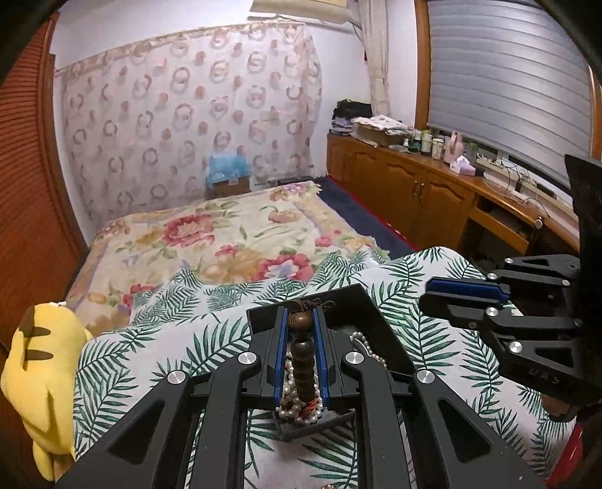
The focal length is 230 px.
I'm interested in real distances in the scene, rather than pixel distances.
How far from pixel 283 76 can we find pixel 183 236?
158.5cm

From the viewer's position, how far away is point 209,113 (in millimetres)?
1501

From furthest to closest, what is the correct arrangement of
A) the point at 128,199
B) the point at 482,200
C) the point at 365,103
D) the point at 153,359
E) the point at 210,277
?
1. the point at 365,103
2. the point at 128,199
3. the point at 482,200
4. the point at 210,277
5. the point at 153,359

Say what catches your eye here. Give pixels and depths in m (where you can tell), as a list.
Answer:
- black jewelry tray (354,296): 0.250 m
- wooden cabinet (433,188): 1.197 m
- yellow plush toy (44,368)
- floral blanket (225,233): 0.983 m
- brown wooden bead bracelet (302,361)
- white pearl string (297,407)

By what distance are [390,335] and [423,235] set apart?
1.402 metres

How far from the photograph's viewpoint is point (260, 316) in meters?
0.225

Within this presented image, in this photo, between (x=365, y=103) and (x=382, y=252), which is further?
(x=365, y=103)

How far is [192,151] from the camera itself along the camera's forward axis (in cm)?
161.3

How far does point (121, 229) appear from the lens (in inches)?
37.26

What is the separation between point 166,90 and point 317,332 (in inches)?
79.26

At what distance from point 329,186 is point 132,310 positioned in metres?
1.226

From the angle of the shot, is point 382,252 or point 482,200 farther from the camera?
point 482,200

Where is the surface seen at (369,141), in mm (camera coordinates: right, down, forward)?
(536, -888, 1590)

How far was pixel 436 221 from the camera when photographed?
1242mm

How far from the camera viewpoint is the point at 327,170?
2227 mm

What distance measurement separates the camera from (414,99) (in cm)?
142.0

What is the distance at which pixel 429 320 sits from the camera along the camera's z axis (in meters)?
0.272

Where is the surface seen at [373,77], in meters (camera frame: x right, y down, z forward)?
(0.647, -1.582, 1.525)
